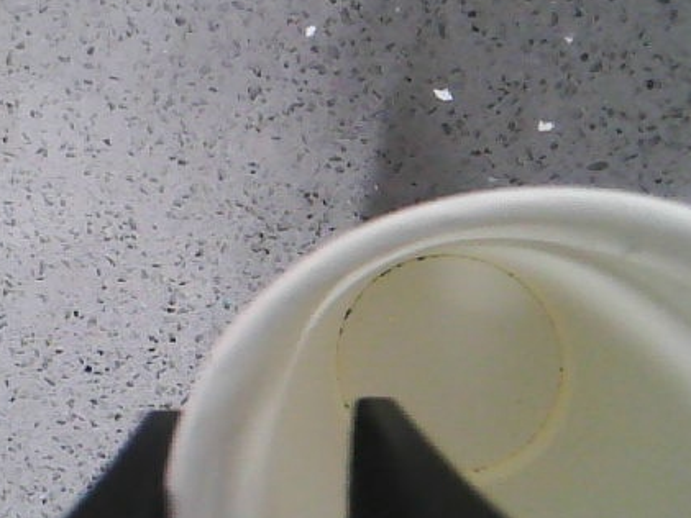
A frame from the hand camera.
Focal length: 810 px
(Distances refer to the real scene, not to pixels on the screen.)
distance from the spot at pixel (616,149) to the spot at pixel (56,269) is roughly 157 millimetres
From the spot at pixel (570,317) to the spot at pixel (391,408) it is 95 millimetres.
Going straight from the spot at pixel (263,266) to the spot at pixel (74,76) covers 78 millimetres.
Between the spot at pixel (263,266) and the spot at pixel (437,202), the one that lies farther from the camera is the spot at pixel (263,266).
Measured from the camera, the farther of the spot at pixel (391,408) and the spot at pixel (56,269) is the spot at pixel (56,269).
